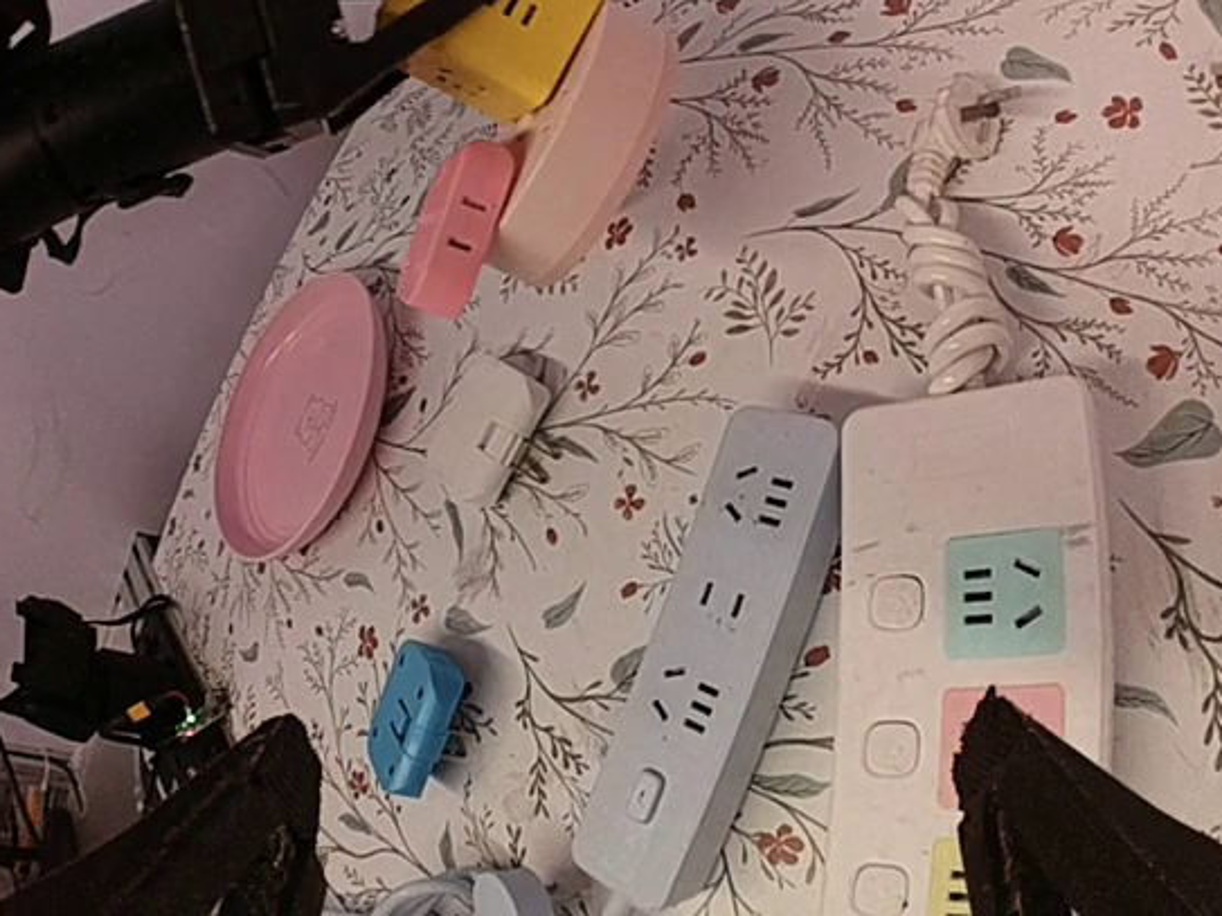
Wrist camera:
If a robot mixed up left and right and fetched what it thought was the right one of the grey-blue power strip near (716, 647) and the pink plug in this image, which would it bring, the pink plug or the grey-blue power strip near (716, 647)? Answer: the pink plug
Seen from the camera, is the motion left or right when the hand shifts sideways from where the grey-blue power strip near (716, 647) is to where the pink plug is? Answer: left
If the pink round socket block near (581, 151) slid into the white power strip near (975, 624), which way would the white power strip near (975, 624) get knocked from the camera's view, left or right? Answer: right
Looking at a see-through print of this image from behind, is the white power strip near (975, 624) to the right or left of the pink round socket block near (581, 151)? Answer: left
